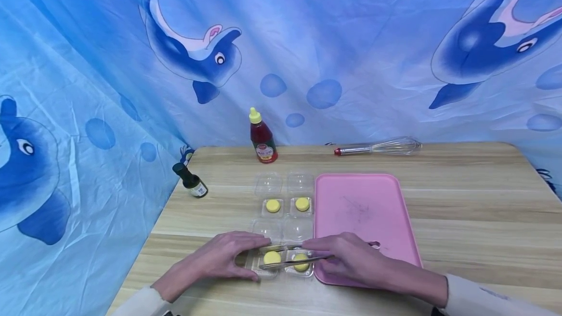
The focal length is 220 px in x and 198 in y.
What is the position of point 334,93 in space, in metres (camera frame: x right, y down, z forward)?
(0.133, -0.178, 0.556)

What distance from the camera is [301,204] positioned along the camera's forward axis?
1.957ft

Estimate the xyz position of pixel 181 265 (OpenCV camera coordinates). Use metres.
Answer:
(-0.186, 0.224, 0.421)

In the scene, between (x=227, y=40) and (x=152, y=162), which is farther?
(x=152, y=162)

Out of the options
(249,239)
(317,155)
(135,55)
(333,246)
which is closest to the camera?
(333,246)

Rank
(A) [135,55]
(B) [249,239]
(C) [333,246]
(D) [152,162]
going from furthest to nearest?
(D) [152,162], (A) [135,55], (B) [249,239], (C) [333,246]

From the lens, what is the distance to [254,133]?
2.080 feet

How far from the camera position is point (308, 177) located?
2.129 ft

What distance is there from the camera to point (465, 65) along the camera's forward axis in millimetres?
450

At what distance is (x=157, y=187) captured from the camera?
0.651 meters

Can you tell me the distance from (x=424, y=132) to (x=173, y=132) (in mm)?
765

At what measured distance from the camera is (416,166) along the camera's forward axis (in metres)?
0.635

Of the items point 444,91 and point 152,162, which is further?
point 152,162

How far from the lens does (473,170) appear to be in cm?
58.9

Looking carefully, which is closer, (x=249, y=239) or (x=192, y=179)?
(x=249, y=239)

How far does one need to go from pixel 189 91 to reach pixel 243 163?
0.286 m

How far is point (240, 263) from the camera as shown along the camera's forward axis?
0.546 m

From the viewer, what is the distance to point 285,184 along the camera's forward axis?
0.651 meters

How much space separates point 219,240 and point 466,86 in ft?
2.142

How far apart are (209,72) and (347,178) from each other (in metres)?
0.475

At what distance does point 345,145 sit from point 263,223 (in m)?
0.382

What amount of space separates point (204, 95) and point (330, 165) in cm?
42.7

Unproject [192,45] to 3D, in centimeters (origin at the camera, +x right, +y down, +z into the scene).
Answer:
(-19.0, -26.8, 48.2)
